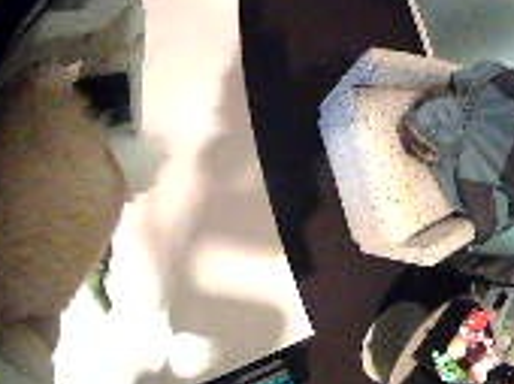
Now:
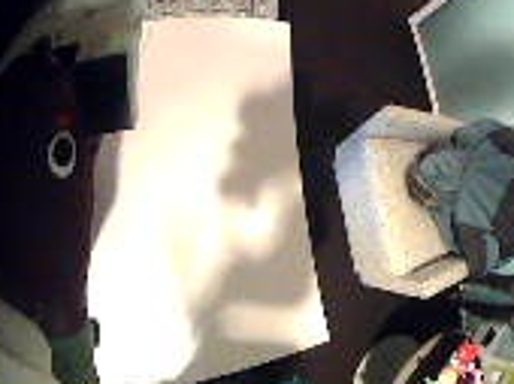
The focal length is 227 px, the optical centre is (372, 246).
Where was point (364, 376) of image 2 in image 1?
[371, 347]
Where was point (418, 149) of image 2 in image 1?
[412, 98]
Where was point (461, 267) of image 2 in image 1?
[467, 229]
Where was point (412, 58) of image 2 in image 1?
[399, 6]
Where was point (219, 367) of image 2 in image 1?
[193, 376]
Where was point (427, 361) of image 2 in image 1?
[435, 332]
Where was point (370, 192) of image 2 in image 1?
[361, 149]
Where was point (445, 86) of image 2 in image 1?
[438, 34]
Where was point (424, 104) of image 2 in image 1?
[417, 53]
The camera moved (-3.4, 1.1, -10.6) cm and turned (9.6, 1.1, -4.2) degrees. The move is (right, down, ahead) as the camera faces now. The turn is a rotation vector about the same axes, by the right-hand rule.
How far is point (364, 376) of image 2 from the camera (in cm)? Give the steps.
Match in image 1: (371, 347)
Lens distortion: too large to triangulate
Estimated depth ≈ 139.9 cm
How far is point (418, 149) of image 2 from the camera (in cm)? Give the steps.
Match in image 1: (412, 98)
Lens distortion: too large to triangulate
Estimated depth ≈ 109.8 cm
